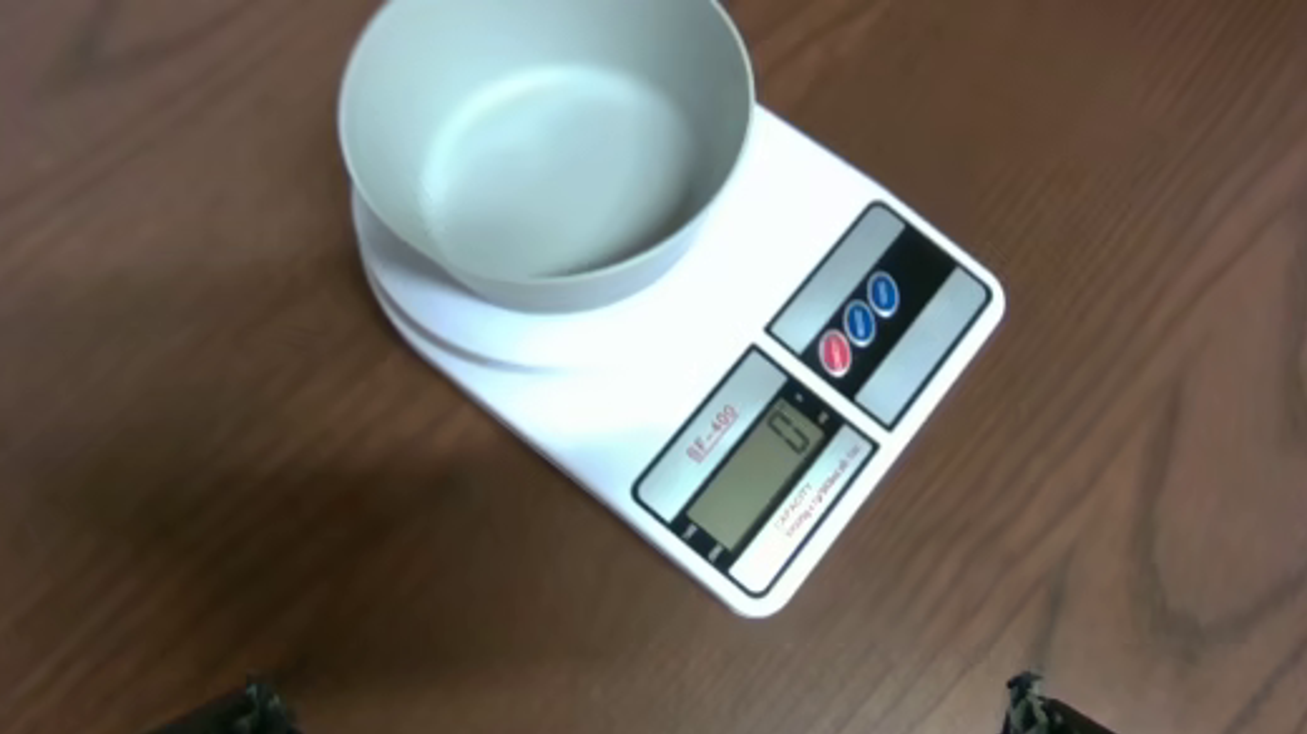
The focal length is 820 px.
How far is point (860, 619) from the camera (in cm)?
27.3
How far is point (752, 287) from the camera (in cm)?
28.4
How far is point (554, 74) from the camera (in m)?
0.28
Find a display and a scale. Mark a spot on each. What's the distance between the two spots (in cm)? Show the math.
Display: pixel (775, 453), depth ≈ 27.2 cm
Scale: pixel (725, 398), depth ≈ 27.3 cm
Difference in the image plane ≈ 2.5 cm
Depth difference = 27.3 - 27.2 = 0.1 cm
Straight-line distance = sqrt(difference in the image plane^2 + depth difference^2) = sqrt(2.5^2 + 0.1^2) = 2.5 cm
